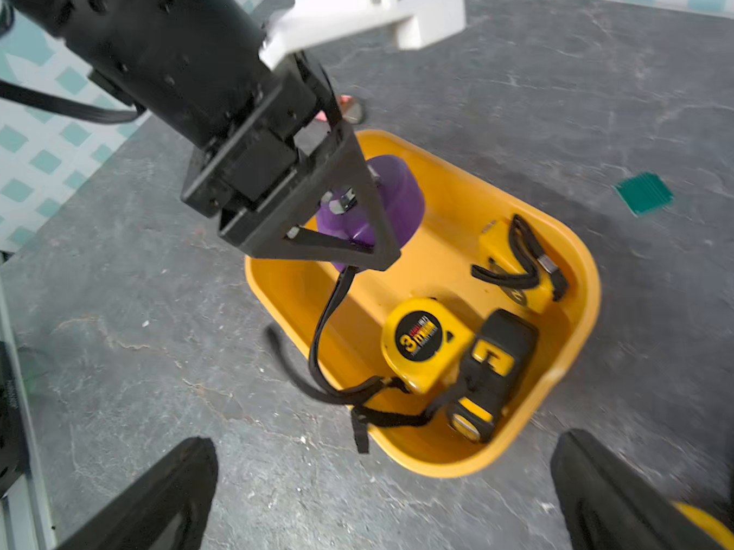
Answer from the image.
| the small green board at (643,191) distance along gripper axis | 21 cm |
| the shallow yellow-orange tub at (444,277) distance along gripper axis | 21 cm |
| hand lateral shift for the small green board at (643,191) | 20 cm right |
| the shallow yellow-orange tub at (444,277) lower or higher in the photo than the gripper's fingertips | higher |
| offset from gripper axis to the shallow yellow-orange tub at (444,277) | 5 cm right and 6 cm down |
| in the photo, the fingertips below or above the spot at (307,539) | above |
